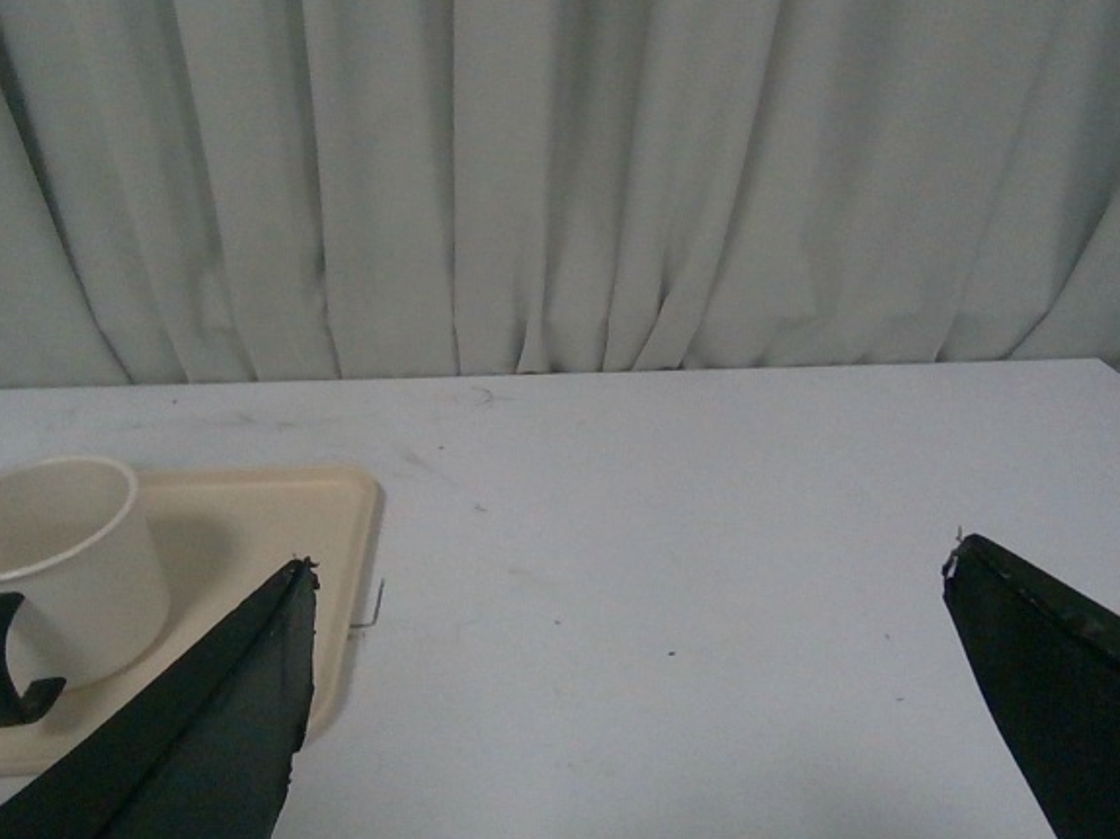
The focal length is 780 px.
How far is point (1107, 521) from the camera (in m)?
0.508
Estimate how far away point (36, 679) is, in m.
0.364
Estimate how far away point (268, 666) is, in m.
0.084
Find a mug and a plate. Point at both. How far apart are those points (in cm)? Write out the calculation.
Mug: pixel (47, 566), depth ≈ 34.4 cm
Plate: pixel (332, 508), depth ≈ 51.9 cm
Offset in the image plane ≈ 8.2 cm
Depth offset = 51.9 - 34.4 = 17.5 cm
Distance = √(offset in the image plane² + depth offset²) = √(8.2² + 17.5²) = 19.3 cm
